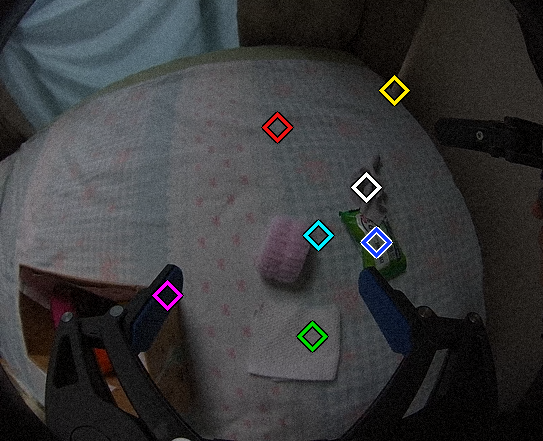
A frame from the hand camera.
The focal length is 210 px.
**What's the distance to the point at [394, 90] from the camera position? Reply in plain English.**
The point at [394, 90] sits about 0.602 metres away.

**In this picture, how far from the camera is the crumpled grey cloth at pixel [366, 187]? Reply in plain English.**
Its depth is about 0.273 metres.

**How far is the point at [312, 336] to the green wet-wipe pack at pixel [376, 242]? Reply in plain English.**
It comes to 0.143 metres.

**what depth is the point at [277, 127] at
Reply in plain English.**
Somewhere near 0.350 metres.

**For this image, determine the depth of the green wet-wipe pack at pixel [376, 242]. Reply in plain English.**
The depth is 0.242 metres.

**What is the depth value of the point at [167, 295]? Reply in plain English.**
Maybe 0.092 metres.

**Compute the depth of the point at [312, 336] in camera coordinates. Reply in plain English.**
The point at [312, 336] sits about 0.223 metres away.

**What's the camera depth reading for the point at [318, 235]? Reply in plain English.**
The depth is 0.281 metres.

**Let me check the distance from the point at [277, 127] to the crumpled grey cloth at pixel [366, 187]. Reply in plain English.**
It comes to 0.183 metres.

